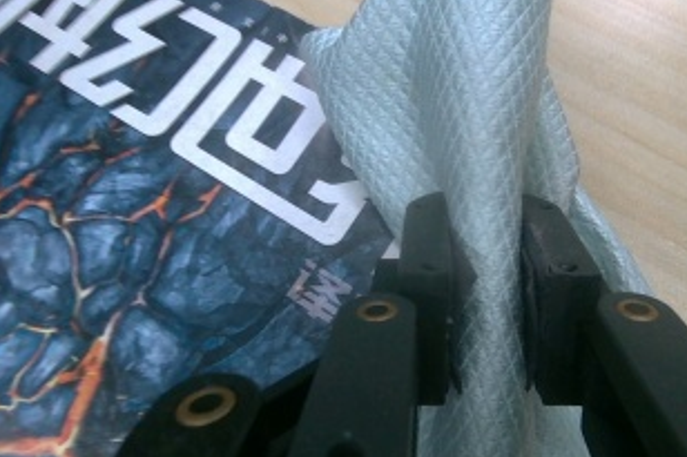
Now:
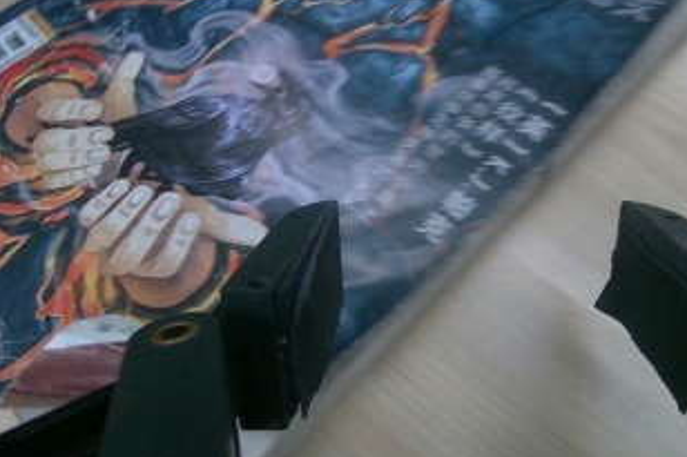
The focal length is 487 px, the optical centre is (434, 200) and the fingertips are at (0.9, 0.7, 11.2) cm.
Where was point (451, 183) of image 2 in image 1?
out of view
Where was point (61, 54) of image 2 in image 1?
out of view
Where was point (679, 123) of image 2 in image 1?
out of view
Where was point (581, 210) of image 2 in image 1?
out of view
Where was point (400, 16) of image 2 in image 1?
[33, 381]
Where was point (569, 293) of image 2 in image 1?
out of view
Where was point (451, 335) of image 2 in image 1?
out of view
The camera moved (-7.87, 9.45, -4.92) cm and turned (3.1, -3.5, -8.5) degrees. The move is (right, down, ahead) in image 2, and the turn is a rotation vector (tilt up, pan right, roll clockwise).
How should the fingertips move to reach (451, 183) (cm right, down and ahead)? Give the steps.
In image 1: out of view, so can't triangulate
Depth by eye ~ 13.4 cm
Right of the camera = (x - centre x) * depth / focal length = (451 - 434) * 13.4 / 487 = 0.5 cm
Down from the camera = (y - centre y) * depth / focal length = (183 - 200) * 13.4 / 487 = -0.5 cm
Offset = (right, down, depth) - fingertips = (0.5, -0.5, 13.4) - (0.9, 0.7, 11.2) = (-0.4, -1.2, 2.2) cm
Between the fingers? no
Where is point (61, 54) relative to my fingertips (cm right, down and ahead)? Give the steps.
In image 1: out of view, so can't triangulate
Depth by eye ~ 16.1 cm
Right of the camera ~ -12.5 cm
Down from the camera ~ -4.9 cm
Offset = (right, down, depth) - fingertips = (-12.5, -4.9, 16.1) - (0.9, 0.7, 11.2) = (-13.4, -5.6, 4.9) cm
Between the fingers? no
